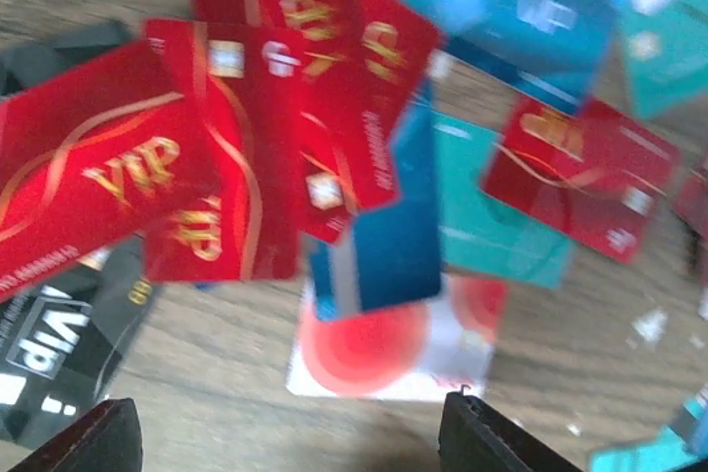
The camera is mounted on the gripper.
Please tell me how far I should go up or down in the tool frame to center on the red card at pixel (x=51, y=174).
A: up 2.1 centimetres B: down 2.1 centimetres
Answer: A
how far to the teal card at pixel (x=490, y=239) from the fingertips
A: 1.5 centimetres B: 3.2 centimetres C: 6.8 centimetres D: 14.4 centimetres
Answer: D
Quick one: lateral offset from the jaws to the red card at pixel (x=51, y=174)?
A: right 7.6 centimetres B: left 7.6 centimetres
Answer: B
Would the hand remain short of the red card at pixel (x=51, y=174) following a 4.7 centimetres forward move along its axis?
A: No B: Yes
Answer: B
